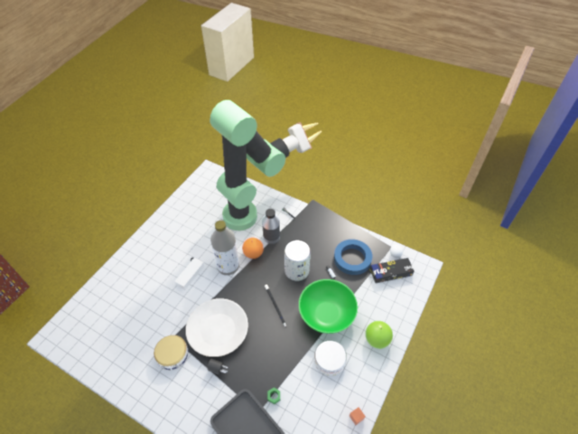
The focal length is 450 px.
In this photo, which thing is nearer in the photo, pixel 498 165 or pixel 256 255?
pixel 256 255

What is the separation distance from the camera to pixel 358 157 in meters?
2.744

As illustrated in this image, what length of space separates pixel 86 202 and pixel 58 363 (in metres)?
1.507

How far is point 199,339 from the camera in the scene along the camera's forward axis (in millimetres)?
1227

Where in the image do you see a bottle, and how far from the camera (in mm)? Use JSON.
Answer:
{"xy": [225, 249], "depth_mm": 1255}

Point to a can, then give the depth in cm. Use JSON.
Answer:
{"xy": [297, 260], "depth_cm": 126.5}

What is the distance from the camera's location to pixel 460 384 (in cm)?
190.2

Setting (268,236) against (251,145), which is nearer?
(251,145)

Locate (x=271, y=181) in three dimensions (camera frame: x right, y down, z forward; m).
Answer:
(-0.102, -0.207, 2.625)

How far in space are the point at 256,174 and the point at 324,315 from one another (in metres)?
1.504

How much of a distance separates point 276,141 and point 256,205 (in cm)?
23.7

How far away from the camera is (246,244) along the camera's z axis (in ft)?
4.475

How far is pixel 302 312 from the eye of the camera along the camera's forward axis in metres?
1.247

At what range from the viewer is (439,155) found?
2753 millimetres

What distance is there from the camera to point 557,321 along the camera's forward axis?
2.079 meters

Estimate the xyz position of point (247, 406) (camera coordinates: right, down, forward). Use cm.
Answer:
(-10.2, 47.1, 112.4)

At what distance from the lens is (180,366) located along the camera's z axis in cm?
119.1

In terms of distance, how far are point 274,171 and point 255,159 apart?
0.285ft

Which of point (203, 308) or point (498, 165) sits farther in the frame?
point (498, 165)
